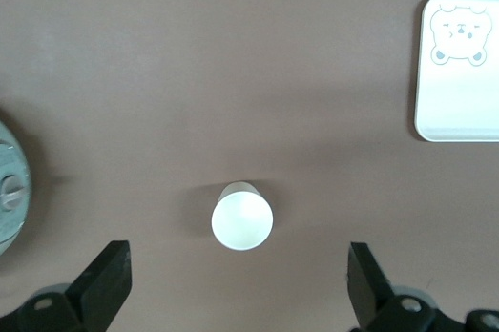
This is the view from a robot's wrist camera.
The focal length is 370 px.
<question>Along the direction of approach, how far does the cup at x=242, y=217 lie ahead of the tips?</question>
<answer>288 mm</answer>
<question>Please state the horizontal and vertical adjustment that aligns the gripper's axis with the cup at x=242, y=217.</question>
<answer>left: 15 mm, down: 82 mm</answer>
